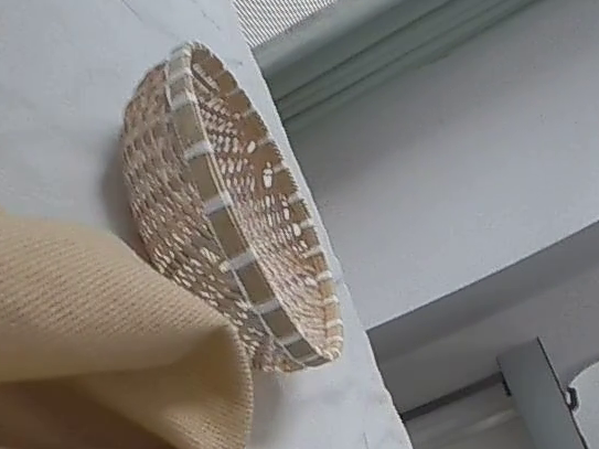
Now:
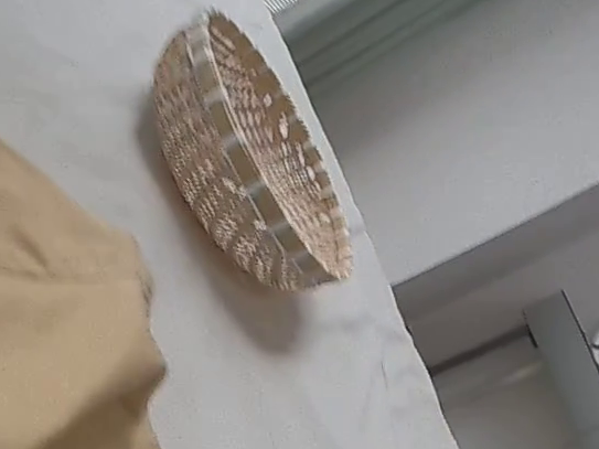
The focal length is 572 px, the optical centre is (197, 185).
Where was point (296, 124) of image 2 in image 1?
[281, 174]
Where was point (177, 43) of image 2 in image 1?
[153, 82]
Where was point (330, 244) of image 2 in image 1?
[316, 311]
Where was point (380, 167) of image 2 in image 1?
[352, 208]
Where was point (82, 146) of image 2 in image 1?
[34, 203]
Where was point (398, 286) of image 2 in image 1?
[373, 334]
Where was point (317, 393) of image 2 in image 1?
out of view
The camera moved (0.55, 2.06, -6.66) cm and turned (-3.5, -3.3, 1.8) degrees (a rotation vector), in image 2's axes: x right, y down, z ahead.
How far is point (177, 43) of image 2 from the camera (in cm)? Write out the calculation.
Same point in image 1: (153, 82)
Lens distortion: small
Corrected for the turn = (153, 82) rotated by (3.5, 3.3, -1.8) degrees = (182, 47)
Disparity in x = 182 − 177 = 5 px, too small to triangulate
Depth ≈ 45.7 cm
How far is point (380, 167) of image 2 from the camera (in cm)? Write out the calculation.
Same point in image 1: (352, 208)
Lens distortion: small
Corrected for the turn = (352, 208) rotated by (3.5, 3.3, -1.8) degrees = (388, 168)
Disparity in x = 388 − 380 = 8 px, too small to triangulate
Depth ≈ 192.1 cm
